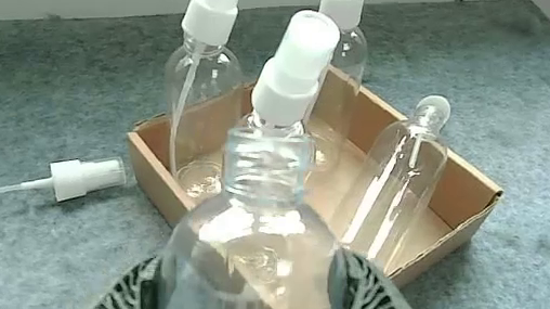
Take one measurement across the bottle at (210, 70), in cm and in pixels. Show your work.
Physical size: about 3.9 cm
Edges: (166, 67), (241, 73)
Size in pixels = sqrt((241 - 166)^2 + (73 - 67)^2) = 75 px
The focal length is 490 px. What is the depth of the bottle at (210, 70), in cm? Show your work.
Distance from the camera = focal length * physical size / size in pixels = 490 * 3.9 / 75 = 25.5 cm
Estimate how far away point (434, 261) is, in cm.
27.7
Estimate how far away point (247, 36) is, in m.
0.45
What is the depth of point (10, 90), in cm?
36.7
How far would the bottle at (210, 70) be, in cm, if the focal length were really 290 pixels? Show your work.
Distance from the camera = focal length * physical size / size in pixels = 290 * 3.9 / 75 = 15.1 cm
